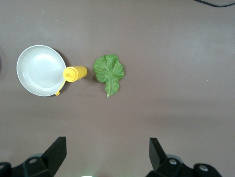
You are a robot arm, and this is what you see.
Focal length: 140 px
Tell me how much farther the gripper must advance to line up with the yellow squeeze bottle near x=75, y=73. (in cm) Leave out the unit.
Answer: 27.8
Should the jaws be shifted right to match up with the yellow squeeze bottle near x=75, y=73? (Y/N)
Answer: N
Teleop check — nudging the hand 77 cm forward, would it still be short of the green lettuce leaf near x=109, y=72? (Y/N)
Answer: N
